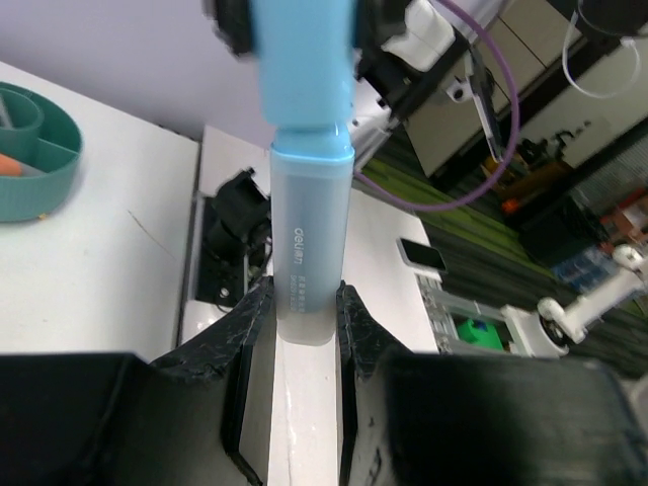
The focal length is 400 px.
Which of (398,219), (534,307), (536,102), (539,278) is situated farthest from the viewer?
(539,278)

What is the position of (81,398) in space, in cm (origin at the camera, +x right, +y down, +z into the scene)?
(-2.0, 1.3, 3.3)

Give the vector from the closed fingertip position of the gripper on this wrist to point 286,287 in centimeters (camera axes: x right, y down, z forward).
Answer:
(-0.7, -0.3, -1.6)

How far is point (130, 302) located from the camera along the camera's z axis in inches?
19.27

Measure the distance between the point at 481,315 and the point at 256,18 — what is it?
97.5 cm

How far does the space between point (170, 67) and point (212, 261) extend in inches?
13.95

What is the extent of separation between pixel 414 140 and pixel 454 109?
517 millimetres

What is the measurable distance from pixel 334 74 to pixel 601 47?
62.5 centimetres

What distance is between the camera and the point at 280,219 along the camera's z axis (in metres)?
0.119

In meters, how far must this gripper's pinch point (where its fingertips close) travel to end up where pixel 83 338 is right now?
0.395

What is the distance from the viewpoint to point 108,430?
37mm

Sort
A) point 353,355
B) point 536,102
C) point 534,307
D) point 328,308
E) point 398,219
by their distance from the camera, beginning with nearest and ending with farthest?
point 353,355 < point 328,308 < point 398,219 < point 536,102 < point 534,307

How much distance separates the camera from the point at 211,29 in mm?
637

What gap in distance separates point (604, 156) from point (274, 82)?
448.3cm

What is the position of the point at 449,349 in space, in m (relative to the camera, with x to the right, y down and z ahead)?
(0.253, 0.209, 0.804)

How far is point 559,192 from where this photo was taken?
154.37 inches

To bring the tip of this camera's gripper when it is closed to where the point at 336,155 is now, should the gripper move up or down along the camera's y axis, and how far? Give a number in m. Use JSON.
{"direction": "up", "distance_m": 0.041}

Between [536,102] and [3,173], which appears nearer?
[3,173]

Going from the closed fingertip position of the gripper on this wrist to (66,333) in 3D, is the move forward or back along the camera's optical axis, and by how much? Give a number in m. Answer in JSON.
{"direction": "forward", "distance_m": 0.277}

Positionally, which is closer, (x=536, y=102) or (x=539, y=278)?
(x=536, y=102)

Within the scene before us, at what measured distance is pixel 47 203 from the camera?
18.05 inches

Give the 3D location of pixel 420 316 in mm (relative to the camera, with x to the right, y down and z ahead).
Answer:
(200, 144, 823)

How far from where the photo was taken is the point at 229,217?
520mm

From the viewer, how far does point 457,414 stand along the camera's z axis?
0.031 metres

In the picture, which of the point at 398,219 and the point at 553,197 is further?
the point at 553,197

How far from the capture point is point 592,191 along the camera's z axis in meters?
3.922

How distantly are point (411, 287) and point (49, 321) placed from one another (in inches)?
25.91
